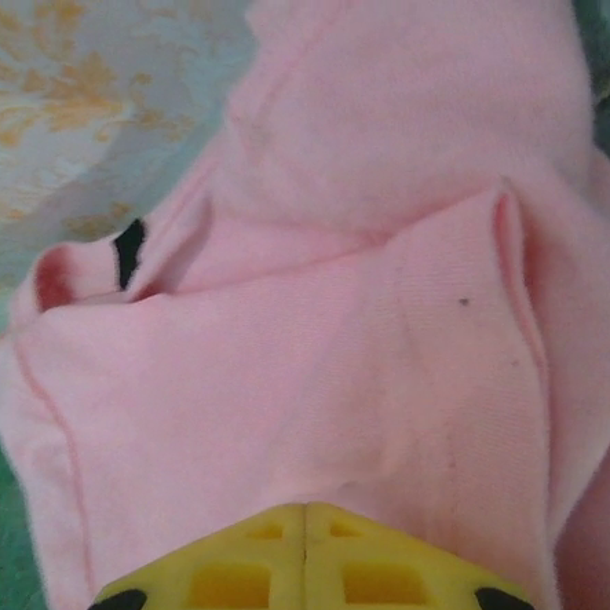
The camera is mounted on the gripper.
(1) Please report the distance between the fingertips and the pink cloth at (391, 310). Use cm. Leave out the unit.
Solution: 4.1
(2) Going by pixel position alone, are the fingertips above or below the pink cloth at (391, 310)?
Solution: below
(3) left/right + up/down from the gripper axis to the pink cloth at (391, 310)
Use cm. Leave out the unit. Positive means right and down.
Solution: (1.5, -3.3)
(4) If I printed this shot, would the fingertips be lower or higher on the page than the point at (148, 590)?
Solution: higher
